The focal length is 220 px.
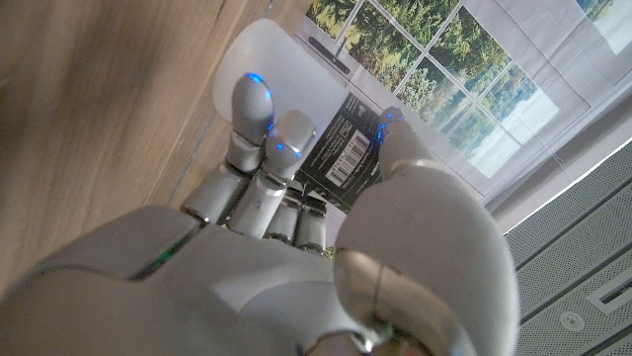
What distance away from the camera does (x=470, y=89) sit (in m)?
0.59

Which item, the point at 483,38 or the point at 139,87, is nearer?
the point at 139,87

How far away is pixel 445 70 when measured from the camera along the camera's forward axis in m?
0.58

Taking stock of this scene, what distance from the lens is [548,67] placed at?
0.57 metres

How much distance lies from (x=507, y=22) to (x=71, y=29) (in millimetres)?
775

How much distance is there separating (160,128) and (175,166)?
124 mm

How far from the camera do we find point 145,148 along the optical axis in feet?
0.80

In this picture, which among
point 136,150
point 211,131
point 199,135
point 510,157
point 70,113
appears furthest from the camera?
point 510,157

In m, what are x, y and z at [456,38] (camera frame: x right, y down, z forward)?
(0.342, -0.340, 0.552)

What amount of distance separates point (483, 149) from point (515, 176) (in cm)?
14.2

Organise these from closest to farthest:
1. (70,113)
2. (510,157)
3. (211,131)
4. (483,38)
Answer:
(70,113), (211,131), (483,38), (510,157)

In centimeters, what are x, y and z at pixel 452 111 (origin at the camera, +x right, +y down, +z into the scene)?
(37.1, -19.2, 61.5)

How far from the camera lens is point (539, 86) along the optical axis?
1.919 feet

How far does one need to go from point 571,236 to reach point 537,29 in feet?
3.62

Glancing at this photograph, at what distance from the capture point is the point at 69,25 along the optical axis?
112mm

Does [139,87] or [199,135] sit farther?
[199,135]

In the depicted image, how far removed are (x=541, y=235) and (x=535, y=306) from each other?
0.35 metres

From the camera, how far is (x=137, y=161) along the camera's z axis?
24.6 centimetres

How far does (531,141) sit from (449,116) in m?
0.26

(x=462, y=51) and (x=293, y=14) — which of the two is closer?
(x=293, y=14)

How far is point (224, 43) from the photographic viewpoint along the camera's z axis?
0.861ft

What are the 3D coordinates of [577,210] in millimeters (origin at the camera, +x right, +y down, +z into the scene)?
(1335, 116, 1147)

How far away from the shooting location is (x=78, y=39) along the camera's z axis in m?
0.12
